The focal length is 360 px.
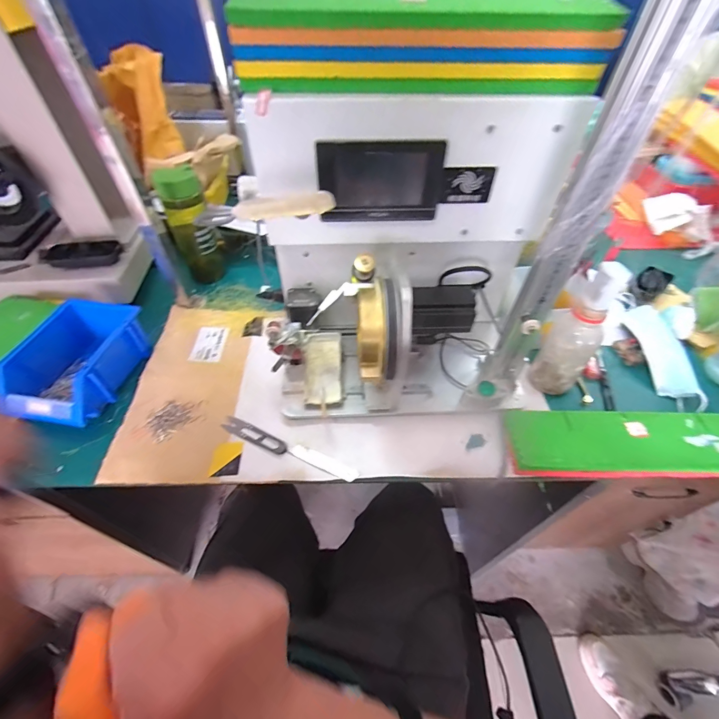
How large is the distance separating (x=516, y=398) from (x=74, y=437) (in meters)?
0.61

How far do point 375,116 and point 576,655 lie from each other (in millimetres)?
1250

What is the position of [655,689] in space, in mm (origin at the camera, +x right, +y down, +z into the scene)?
(697, 776, 836)

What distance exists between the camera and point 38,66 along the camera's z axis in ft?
1.71

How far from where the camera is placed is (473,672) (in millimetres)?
537

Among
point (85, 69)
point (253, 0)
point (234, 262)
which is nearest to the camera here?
point (253, 0)

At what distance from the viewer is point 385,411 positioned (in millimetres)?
481

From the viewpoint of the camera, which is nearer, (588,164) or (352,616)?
(588,164)

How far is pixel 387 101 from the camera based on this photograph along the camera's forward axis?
34.1cm

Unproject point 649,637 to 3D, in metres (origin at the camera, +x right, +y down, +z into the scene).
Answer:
(0.743, 0.712, 0.909)

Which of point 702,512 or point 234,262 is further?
point 702,512

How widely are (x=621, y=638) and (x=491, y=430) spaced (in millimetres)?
904

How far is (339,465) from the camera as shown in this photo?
1.514 feet

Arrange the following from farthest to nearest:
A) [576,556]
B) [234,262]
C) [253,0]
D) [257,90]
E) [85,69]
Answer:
[576,556] > [234,262] > [85,69] > [257,90] > [253,0]

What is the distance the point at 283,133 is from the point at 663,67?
0.31m

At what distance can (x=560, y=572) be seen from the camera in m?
1.00

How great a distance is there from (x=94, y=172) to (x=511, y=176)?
29.55 inches

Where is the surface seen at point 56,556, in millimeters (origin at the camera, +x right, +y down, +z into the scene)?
(-481, 312, 564)

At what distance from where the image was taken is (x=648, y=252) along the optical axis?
83.2cm

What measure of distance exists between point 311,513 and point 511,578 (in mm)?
604

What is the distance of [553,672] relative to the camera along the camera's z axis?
0.41 meters

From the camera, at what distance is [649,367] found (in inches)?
22.10

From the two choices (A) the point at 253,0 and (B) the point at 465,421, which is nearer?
(A) the point at 253,0
